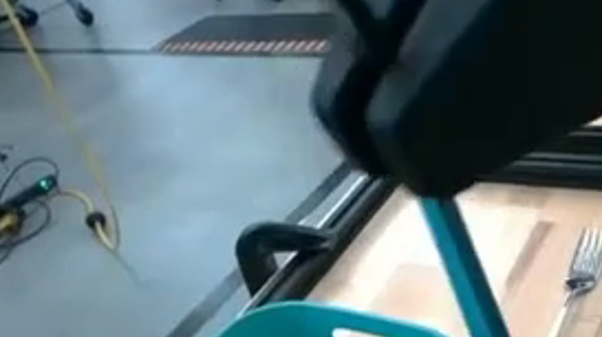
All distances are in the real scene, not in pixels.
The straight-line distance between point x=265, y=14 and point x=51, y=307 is 2701 millimetres.
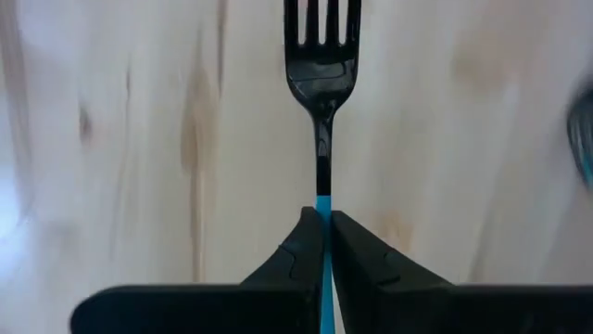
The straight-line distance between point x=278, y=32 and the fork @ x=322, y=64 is 89 millimetres.
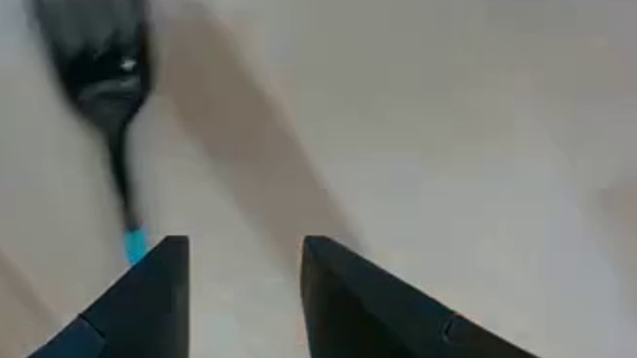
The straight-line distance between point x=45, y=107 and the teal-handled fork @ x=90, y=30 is 20 millimetres.
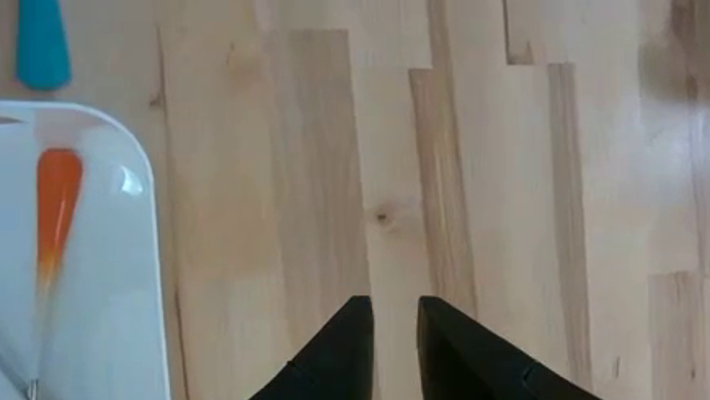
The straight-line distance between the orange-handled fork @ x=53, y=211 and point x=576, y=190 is 268 millimetres.
